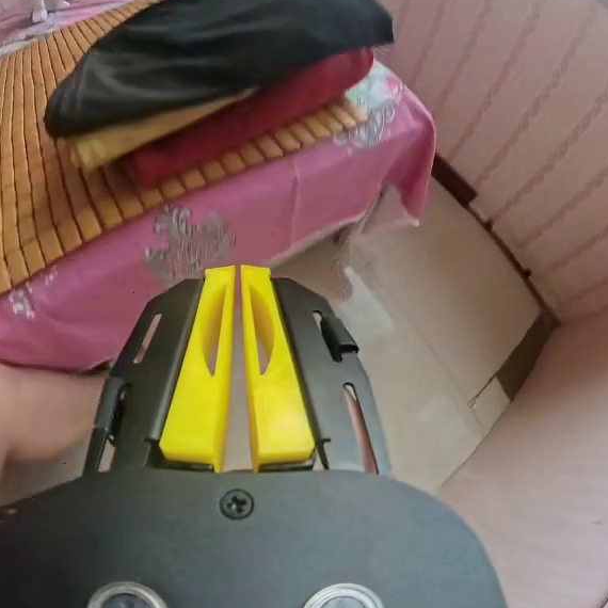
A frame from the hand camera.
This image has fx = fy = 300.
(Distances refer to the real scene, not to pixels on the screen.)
The segment joining the spot at (x=275, y=190) and the spot at (x=256, y=223) has a length of 6 cm.
The estimated depth of the spot at (x=354, y=324) from the camera is 104 cm.
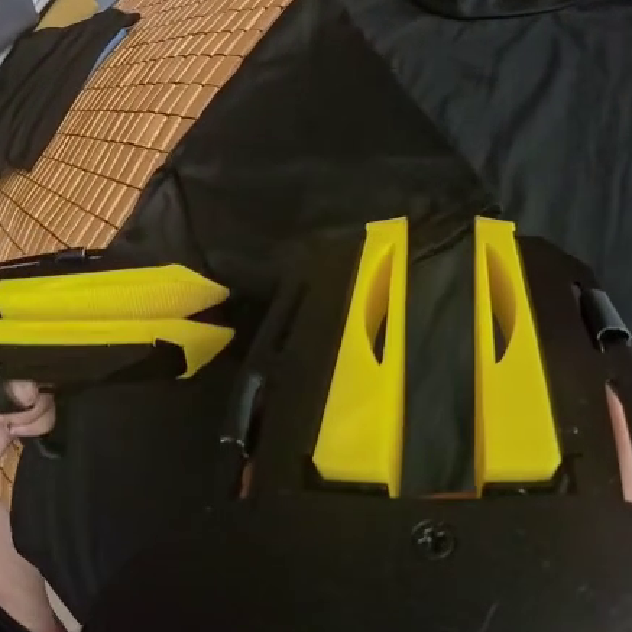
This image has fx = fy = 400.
The segment joining the spot at (x=103, y=86) and the spot at (x=543, y=446) has a length of 74 cm.
The estimated depth of the spot at (x=103, y=86) from the camera is 56 cm.
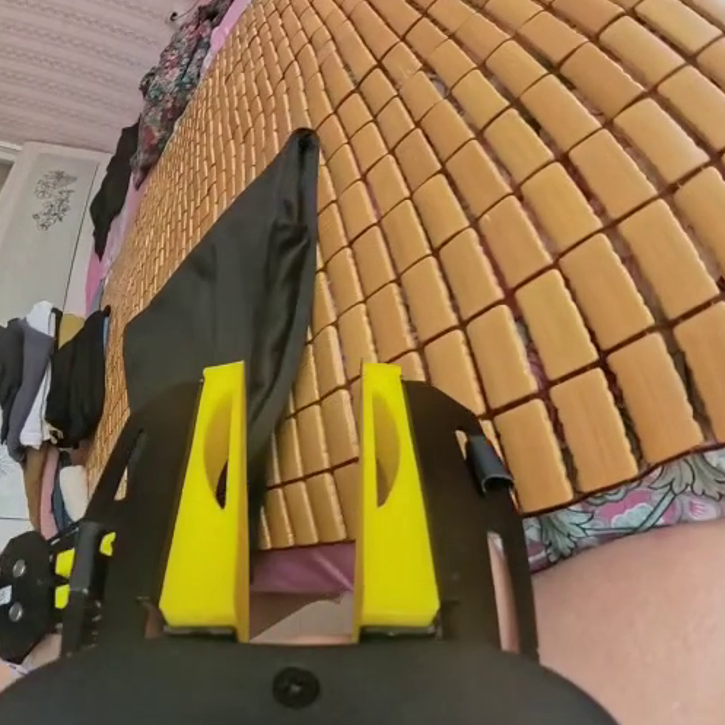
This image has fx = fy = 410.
The segment joining the spot at (x=235, y=101) and the spot at (x=326, y=136) has a length of 35 cm.
The estimated depth of the spot at (x=235, y=101) from the camera is 54 cm.
